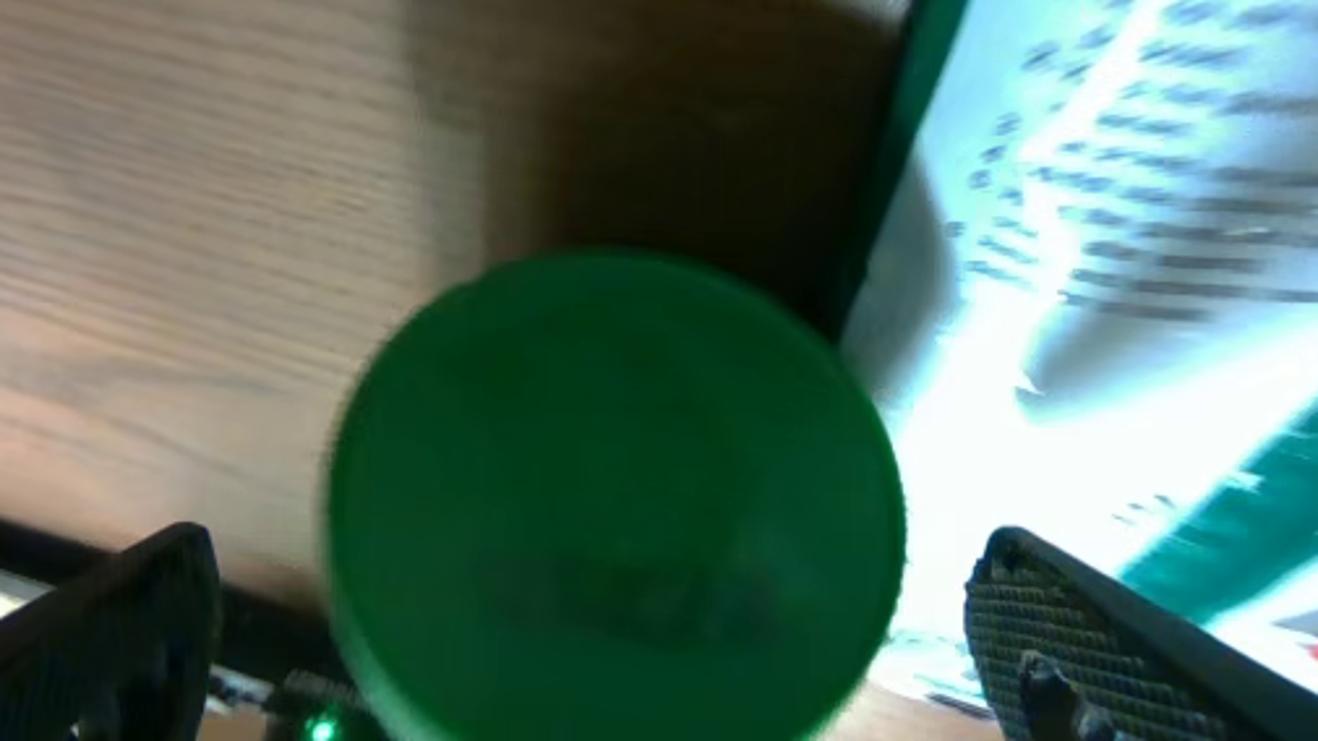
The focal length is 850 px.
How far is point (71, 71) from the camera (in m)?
0.122
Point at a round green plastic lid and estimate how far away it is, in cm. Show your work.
Location: (617, 502)
Edge pixels: (330, 497), (901, 497)
Size in the image = 901 - 330 = 571 px
Physical size ≈ 6.0 cm
Distance = focal length × physical size / size in the image = 850 × 6.0 / 571 = 8.9 cm
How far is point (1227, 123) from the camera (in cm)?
6.7
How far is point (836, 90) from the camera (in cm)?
9.0
